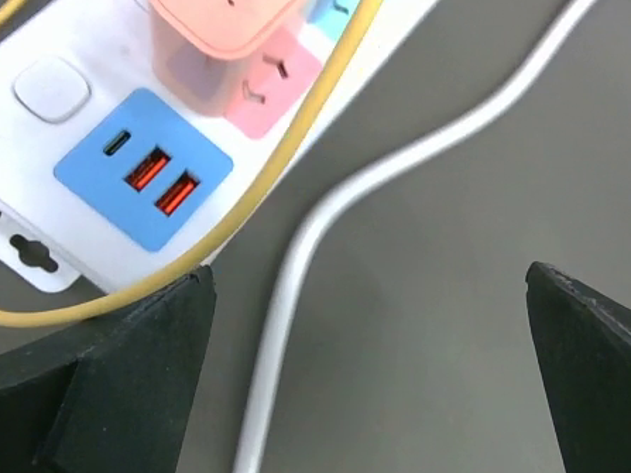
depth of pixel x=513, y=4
8.8 inches

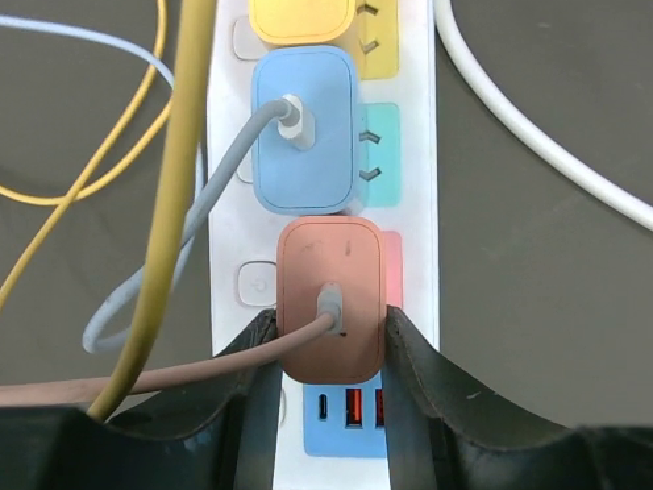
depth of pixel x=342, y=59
5.1 inches

